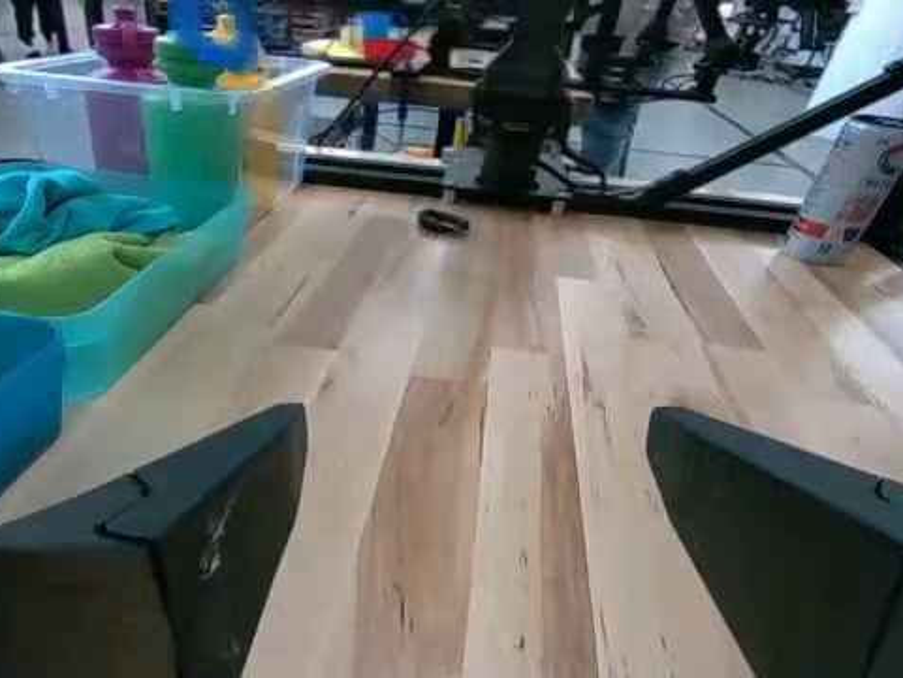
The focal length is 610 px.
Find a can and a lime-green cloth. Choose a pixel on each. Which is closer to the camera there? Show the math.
Can: at (879, 140), depth: about 63.3 cm
Lime-green cloth: at (51, 283), depth: about 40.1 cm
Depths: 40.1 < 63.3
Answer: lime-green cloth
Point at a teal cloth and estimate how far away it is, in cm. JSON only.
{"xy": [34, 208], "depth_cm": 44.7}
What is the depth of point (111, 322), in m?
0.366
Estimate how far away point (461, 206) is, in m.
0.737
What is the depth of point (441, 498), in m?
0.331
